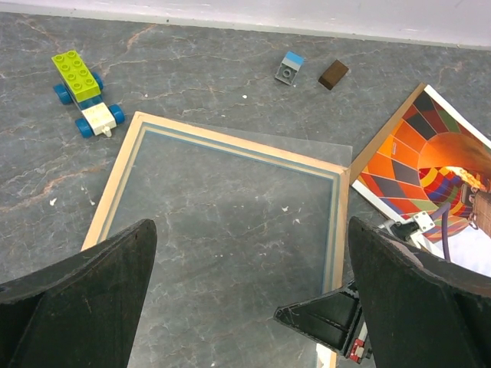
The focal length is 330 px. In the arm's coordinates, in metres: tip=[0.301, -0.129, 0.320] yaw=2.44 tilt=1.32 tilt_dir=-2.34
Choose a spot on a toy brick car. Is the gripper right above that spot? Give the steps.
Toy brick car: at (79, 90)
Where the gripper would land: (200, 298)
Gap right in the image ≈ -0.173 m
Gap up in the image ≈ 0.243 m
Image right, in the arm's axes = (cos(yaw), sin(yaw)) = (cos(2.44), sin(2.44)) = (-0.764, 0.645)
Image up, in the arm's axes = (-sin(yaw), cos(yaw)) = (-0.645, -0.764)
Move = gap right × image right + gap up × image up = -0.173 × (-0.764, 0.645) + 0.243 × (-0.645, -0.764) = (-0.025, -0.297) m
Goal = tip + move = (0.301, -0.129) + (-0.025, -0.297) = (0.276, -0.426) m
Distance to move = √((-0.025)² + (-0.297)²) = 0.298 m
Lined up (within 0.02 m)? 0.298 ≥ 0.02, so no
